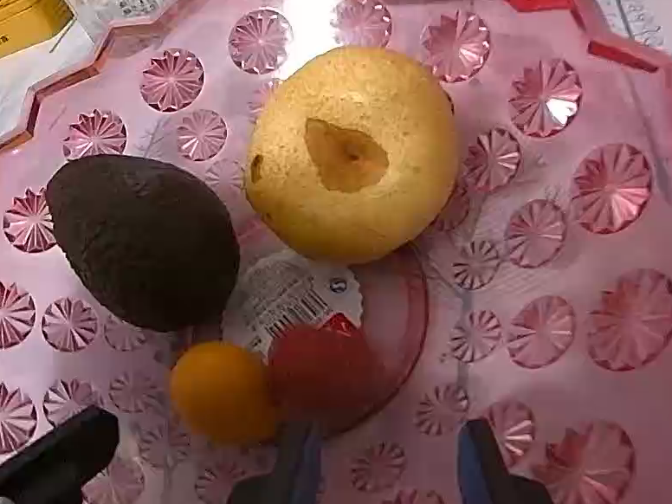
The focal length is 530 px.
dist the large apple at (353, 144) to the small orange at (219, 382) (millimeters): 82
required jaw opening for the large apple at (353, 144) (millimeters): 68
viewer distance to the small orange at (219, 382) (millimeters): 154
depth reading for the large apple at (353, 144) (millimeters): 152
